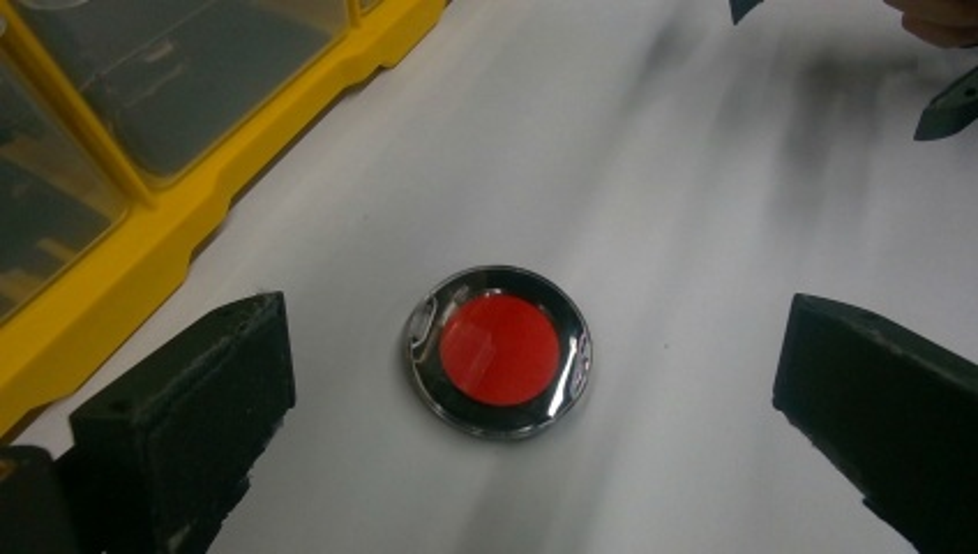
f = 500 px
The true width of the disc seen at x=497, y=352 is 6.3 cm.
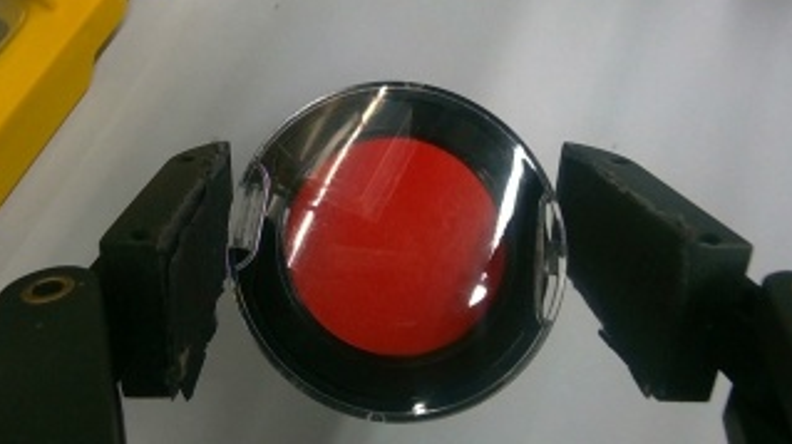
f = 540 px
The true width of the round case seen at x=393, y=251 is 5.1 cm.
